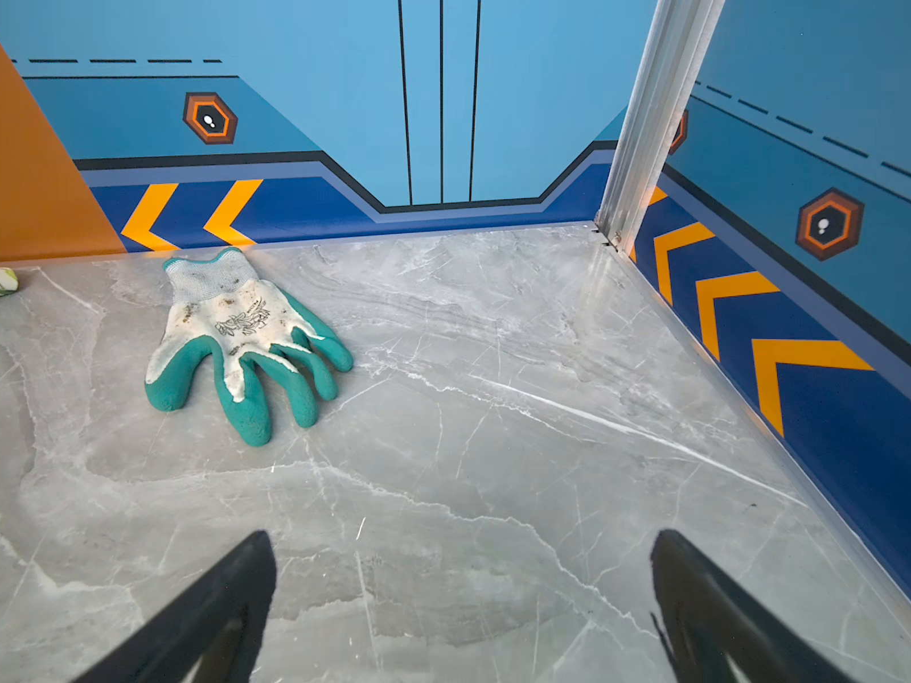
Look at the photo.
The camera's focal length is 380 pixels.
the fabric at pixel [234, 319] approach-axis distance ahead of gripper: 0.230 m
the fabric at pixel [234, 319] offset from gripper (L/R): 0.187 m left
